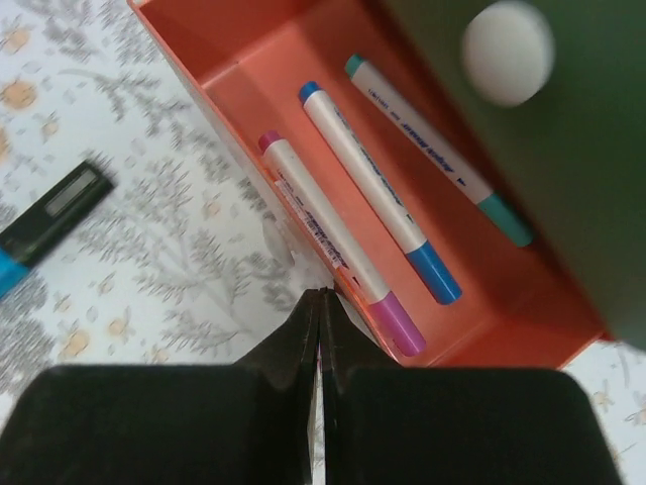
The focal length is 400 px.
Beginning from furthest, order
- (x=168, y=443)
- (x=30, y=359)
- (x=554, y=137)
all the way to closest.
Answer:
(x=30, y=359) > (x=554, y=137) > (x=168, y=443)

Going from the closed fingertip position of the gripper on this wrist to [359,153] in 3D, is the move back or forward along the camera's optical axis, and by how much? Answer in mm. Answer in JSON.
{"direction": "forward", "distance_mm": 35}

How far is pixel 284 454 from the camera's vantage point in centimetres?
5.6

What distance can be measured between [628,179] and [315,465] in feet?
0.328

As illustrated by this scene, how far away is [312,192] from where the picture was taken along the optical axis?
0.179 meters

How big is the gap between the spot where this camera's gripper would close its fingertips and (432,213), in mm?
80

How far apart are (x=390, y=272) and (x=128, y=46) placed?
0.233 metres

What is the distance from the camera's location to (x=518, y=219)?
188 millimetres

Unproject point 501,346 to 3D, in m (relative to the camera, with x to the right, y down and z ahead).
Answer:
(0.079, 0.044, 0.175)

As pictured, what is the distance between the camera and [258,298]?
0.858ft

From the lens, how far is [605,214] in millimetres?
104

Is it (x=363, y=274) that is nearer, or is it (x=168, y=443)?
(x=168, y=443)

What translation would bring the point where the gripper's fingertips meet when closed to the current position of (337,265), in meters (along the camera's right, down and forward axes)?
(0.008, -0.011, 0.032)

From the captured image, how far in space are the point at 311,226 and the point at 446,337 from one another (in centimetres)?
8.5

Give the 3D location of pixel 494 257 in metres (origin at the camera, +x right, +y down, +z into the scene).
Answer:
(0.084, 0.005, 0.195)

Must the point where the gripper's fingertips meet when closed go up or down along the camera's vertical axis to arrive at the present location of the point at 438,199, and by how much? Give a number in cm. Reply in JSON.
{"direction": "up", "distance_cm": 4.2}

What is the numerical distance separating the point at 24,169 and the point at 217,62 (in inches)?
6.46

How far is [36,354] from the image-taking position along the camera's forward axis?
0.807ft

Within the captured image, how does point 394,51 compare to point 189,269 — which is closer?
point 394,51

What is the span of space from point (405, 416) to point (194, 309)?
0.804ft

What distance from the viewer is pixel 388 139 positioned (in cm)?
19.4

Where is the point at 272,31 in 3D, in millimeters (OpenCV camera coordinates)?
(-25, -103, 188)

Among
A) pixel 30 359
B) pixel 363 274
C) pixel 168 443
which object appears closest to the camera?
pixel 168 443

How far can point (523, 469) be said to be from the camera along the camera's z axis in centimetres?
2.9

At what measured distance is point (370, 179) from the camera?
184mm

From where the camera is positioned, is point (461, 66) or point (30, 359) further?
point (30, 359)
